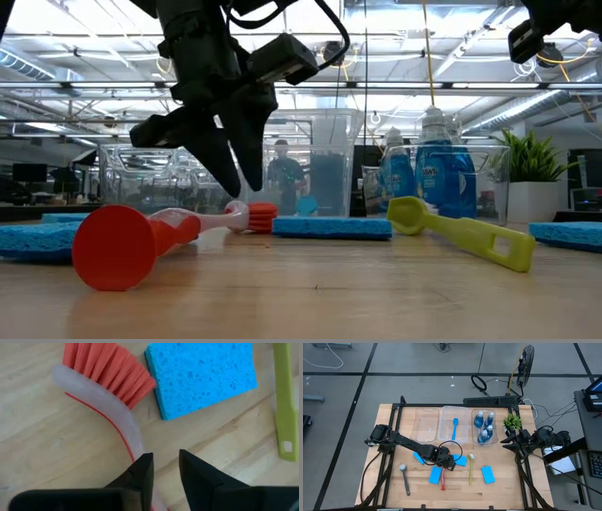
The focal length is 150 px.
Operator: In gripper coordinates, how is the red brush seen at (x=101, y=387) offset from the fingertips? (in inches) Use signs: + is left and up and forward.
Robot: +1.7, +1.8, +0.2
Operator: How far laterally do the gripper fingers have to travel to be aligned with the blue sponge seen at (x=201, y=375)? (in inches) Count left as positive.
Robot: -1.3
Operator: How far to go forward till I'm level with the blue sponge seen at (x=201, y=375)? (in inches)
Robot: 1.7
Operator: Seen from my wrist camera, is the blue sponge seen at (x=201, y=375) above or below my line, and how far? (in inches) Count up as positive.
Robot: +2.1
